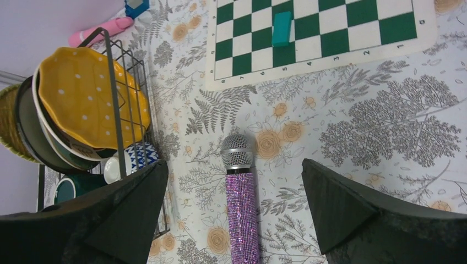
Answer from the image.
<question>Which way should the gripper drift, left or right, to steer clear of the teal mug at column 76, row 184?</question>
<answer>Right.</answer>
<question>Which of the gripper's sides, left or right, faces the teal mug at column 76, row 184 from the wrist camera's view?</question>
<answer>Left.</answer>
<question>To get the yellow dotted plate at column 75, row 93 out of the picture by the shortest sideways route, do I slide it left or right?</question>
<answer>Left.</answer>
